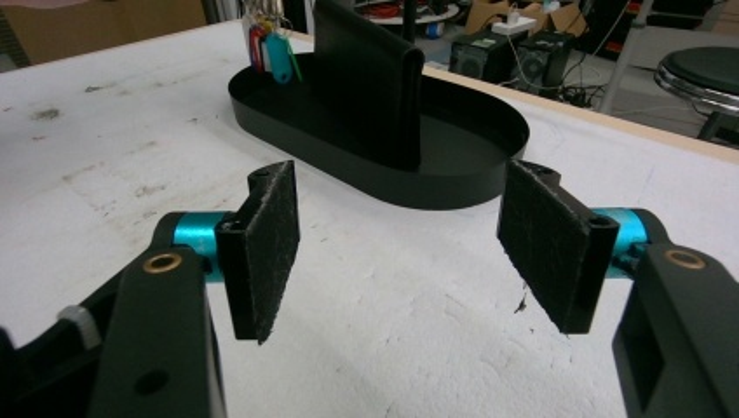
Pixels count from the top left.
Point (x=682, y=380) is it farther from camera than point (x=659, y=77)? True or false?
false
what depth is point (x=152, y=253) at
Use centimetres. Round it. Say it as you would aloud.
seven centimetres
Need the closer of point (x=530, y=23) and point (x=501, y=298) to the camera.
point (x=501, y=298)
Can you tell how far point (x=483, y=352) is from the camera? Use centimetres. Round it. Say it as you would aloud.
eighteen centimetres
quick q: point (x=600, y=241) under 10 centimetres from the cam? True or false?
true
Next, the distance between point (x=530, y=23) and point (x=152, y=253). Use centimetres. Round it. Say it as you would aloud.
one hundred ninety-four centimetres
